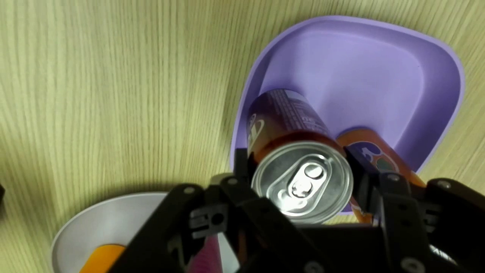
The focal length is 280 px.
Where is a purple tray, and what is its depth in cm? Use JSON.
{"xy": [376, 74], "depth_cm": 24.2}
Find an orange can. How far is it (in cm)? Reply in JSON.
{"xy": [361, 138], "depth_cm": 24.8}
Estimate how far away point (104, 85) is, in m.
0.23
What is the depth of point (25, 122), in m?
0.25
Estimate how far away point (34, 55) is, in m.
0.22
